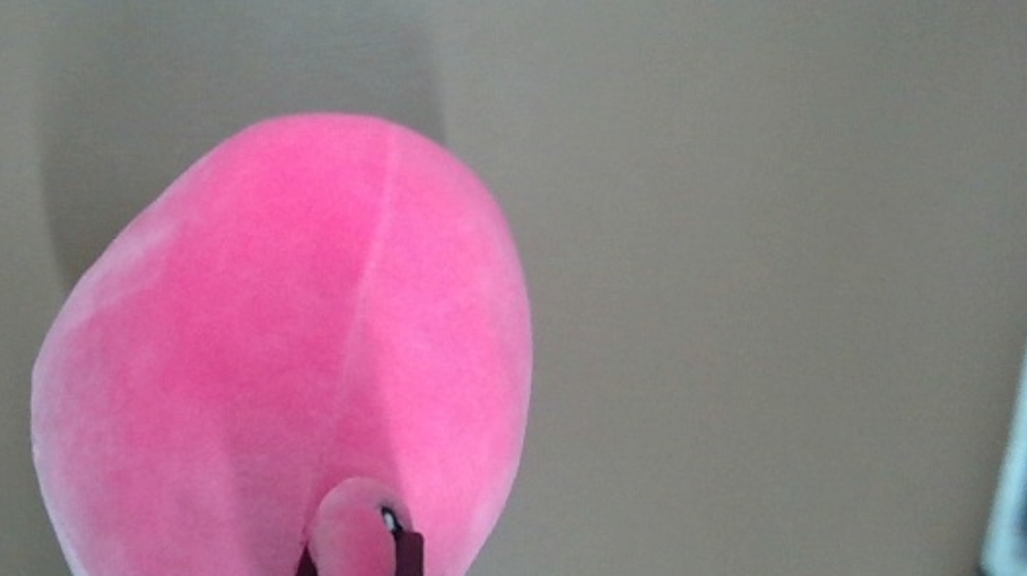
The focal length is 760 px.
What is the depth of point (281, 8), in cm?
28.8
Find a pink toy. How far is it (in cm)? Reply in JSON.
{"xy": [293, 353], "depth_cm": 17.4}
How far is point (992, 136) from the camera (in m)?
0.357
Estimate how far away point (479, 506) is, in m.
0.184
